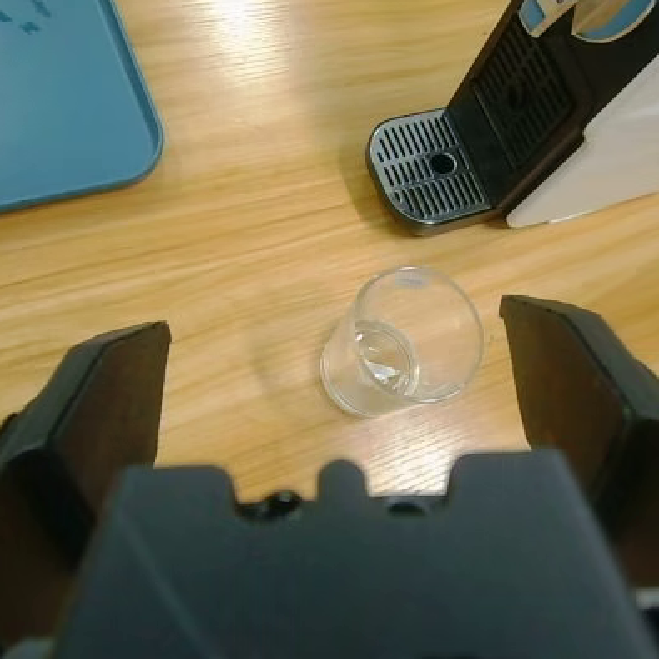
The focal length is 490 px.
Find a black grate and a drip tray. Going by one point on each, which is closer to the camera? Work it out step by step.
Black grate: pixel (521, 90), depth: about 29.2 cm
Drip tray: pixel (417, 154), depth: about 34.3 cm
Compare the depths: 29.2 < 34.3
Closer to the camera: black grate
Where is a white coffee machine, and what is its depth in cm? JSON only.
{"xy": [643, 45], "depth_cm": 22.2}
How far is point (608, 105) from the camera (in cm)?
25.0
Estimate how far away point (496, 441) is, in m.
0.332
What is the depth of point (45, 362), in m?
0.278
